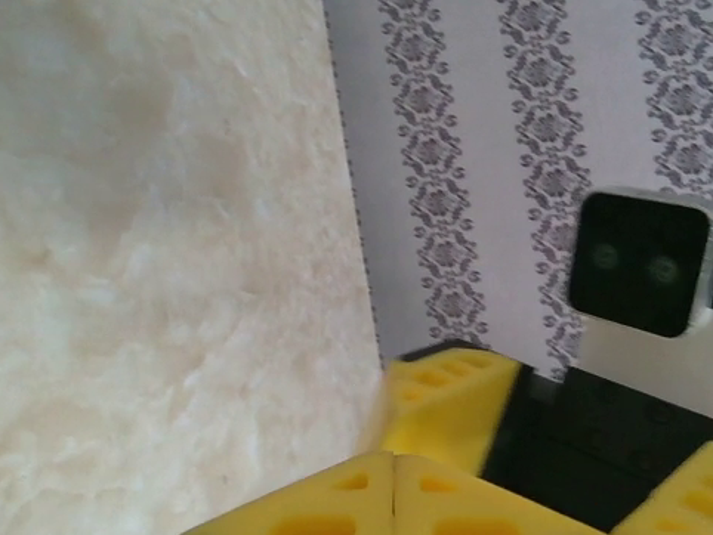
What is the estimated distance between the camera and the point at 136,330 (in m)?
0.319

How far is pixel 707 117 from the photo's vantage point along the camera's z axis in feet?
1.821

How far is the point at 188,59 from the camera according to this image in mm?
393

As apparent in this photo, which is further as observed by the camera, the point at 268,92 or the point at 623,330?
the point at 268,92

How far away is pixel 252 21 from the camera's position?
0.475 m

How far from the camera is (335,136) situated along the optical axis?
0.598 meters

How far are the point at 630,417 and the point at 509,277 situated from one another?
1.584 feet

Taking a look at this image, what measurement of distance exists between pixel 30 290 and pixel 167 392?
9.9 cm

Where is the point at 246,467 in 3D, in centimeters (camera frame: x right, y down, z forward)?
(-7.3, 13.3, 39.0)

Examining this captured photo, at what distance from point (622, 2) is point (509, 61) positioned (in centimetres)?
12.4

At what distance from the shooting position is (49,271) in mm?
276

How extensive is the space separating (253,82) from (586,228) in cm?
34.6

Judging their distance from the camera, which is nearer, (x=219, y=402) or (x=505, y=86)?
(x=219, y=402)

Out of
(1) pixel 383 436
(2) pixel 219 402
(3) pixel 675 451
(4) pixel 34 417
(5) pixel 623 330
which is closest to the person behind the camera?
(1) pixel 383 436

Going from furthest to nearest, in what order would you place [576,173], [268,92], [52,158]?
[576,173] > [268,92] > [52,158]

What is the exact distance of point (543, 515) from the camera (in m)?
0.070

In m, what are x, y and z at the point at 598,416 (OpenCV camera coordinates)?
(0.076, 0.047, 0.179)

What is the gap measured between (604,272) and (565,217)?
0.461 meters

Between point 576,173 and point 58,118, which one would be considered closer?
point 58,118

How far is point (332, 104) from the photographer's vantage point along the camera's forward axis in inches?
23.81

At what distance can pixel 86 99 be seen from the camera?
30.9cm

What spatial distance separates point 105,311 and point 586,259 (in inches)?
9.24

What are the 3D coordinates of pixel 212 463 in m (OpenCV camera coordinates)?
(-0.088, 0.120, 0.359)
